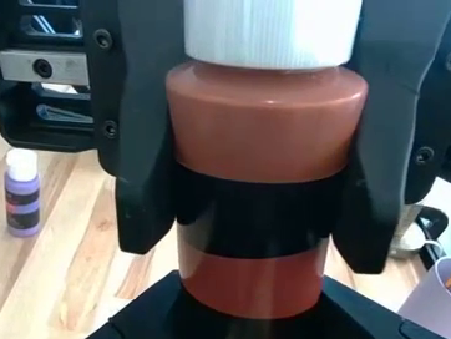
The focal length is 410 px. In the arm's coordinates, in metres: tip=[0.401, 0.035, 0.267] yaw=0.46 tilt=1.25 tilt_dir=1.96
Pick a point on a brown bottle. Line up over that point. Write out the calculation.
Brown bottle: at (267, 99)
Spot straight below the gripper: (252, 289)
Gap right in the image ≈ -0.016 m (measured in the arm's xy plane; from this camera angle, the point appears right of the landing spot)
Gap up in the image ≈ -0.013 m (measured in the arm's xy plane; from this camera angle, the point appears above the landing spot)
Image right, in the arm's axes = (cos(yaw), sin(yaw)) = (cos(0.46), sin(0.46)) = (0.896, 0.444)
Image up, in the arm's axes = (-sin(yaw), cos(yaw)) = (-0.444, 0.896)
Move = gap right × image right + gap up × image up = -0.016 × (0.896, 0.444) + (-0.013) × (-0.444, 0.896) = (-0.009, -0.019) m
Target = tip + move = (0.401, 0.035) + (-0.009, -0.019) = (0.392, 0.016) m
Length of the move = √((-0.009)² + (-0.019)²) = 0.021 m
Lined up already (within 0.02 m)? 0.021 ≥ 0.02, so no
